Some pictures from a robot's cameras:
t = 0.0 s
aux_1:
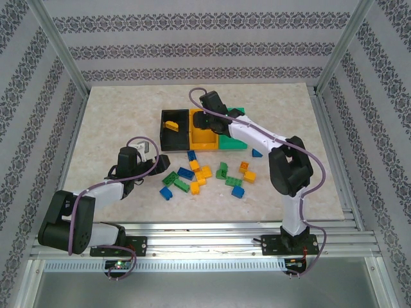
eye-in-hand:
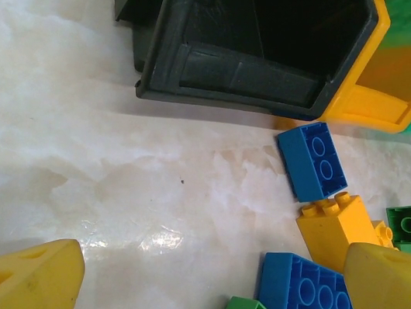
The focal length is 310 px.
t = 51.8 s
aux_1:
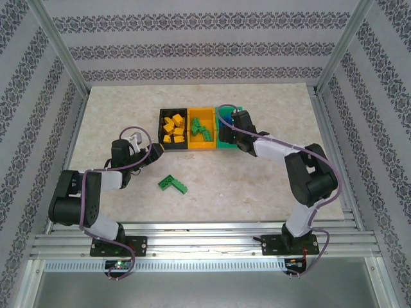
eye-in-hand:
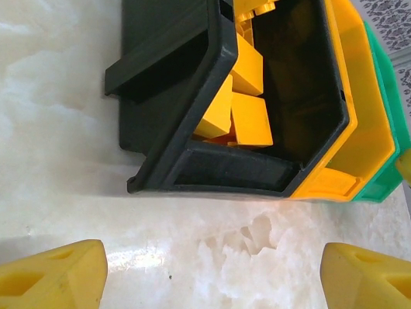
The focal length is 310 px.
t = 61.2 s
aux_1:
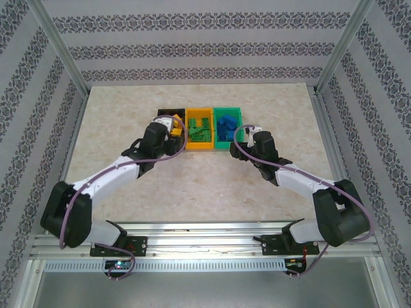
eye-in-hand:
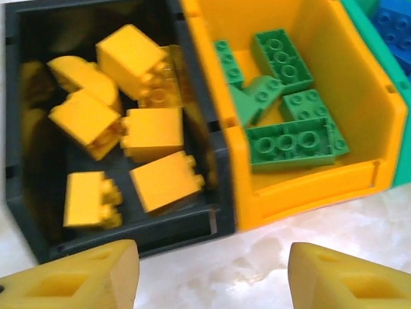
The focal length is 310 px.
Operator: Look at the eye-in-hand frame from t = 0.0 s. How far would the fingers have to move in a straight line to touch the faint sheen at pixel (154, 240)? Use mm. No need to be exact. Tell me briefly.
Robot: 57 millimeters, roughly.
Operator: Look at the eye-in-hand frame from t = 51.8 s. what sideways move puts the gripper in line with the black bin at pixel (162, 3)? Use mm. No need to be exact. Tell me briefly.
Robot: Approximately 24 millimeters to the left.
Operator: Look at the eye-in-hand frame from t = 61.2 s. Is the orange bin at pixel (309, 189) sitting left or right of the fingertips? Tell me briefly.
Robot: Going by the photo, right.
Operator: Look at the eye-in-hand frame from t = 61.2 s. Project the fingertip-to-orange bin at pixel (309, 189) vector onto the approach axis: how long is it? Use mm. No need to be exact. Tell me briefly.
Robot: 101 millimeters.
